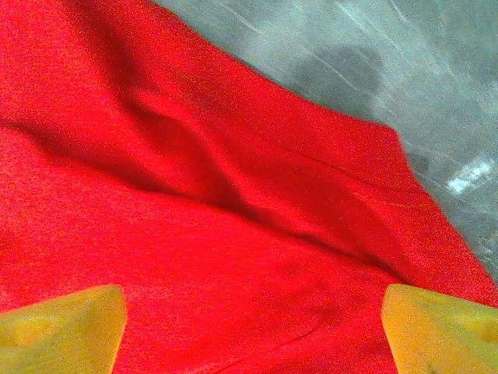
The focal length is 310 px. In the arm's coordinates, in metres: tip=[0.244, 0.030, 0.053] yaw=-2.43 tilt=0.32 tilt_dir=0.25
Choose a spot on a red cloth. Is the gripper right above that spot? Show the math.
Red cloth: at (254, 216)
Where the gripper would land: (276, 245)
Gap right in the picture ≈ -0.010 m
Gap up in the picture ≈ 0.011 m
Picture right, in the arm's axes = (cos(yaw), sin(yaw)) = (cos(-2.43), sin(-2.43)) = (-0.757, -0.653)
Picture up, in the arm's axes = (-sin(yaw), cos(yaw)) = (0.653, -0.757)
Move = gap right × picture right + gap up × picture up = -0.010 × (-0.757, -0.653) + 0.011 × (0.653, -0.757) = (0.015, -0.002) m
Target = tip + move = (0.244, 0.030) + (0.015, -0.002) = (0.259, 0.028) m
Length of the move = √(0.015² + (-0.002)²) = 0.015 m
Lined up (within 0.02 m)? 0.015 < 0.02, so yes
